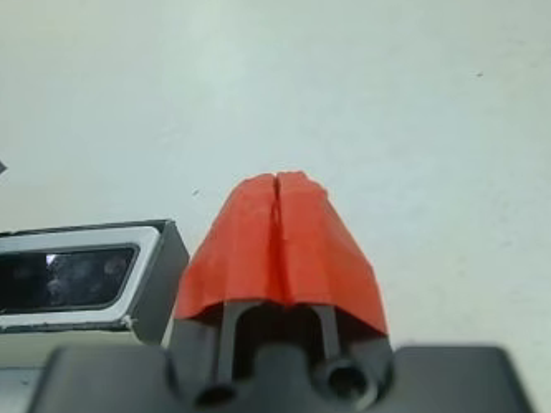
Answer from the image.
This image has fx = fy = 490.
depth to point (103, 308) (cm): 15
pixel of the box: (12, 329)
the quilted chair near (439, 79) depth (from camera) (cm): Not in frame.
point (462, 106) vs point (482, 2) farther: point (482, 2)
